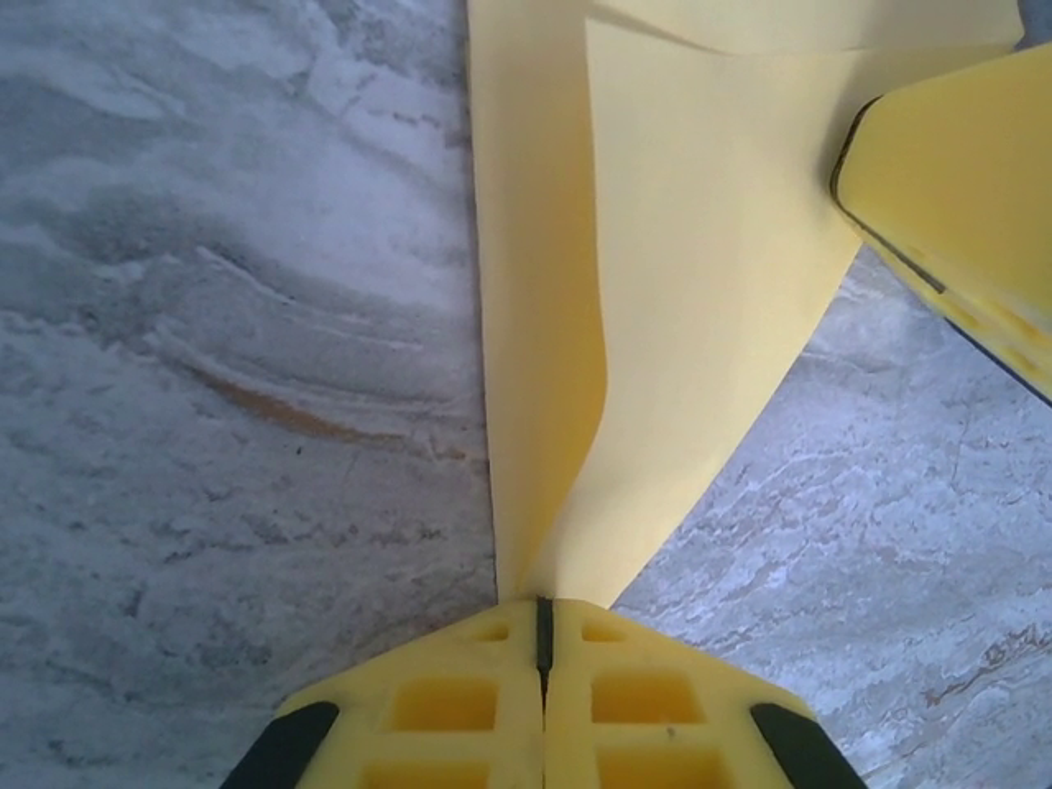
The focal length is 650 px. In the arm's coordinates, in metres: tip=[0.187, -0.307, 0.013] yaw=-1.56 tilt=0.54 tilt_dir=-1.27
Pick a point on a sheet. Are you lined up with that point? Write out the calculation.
Sheet: at (656, 298)
Spot straight below the gripper: (536, 630)
Offset right in the image ~ 0.017 m
Offset up in the image ~ 0.048 m
Image right, in the arm's axes = (cos(yaw), sin(yaw)) = (cos(-1.56), sin(-1.56)) = (0.011, -1.000)
Image up, in the arm's axes = (-sin(yaw), cos(yaw)) = (1.000, 0.011)
Move = offset right * image right + offset up * image up = 0.017 * (0.011, -1.000) + 0.048 * (1.000, 0.011) = (0.048, -0.016) m
New position = tip + move = (0.187, -0.307) + (0.048, -0.016) = (0.235, -0.323) m
Distance to move = sqrt(0.048**2 + (-0.016)**2) = 0.051 m
Lined up (within 0.02 m)? 0.051 >= 0.02, so no
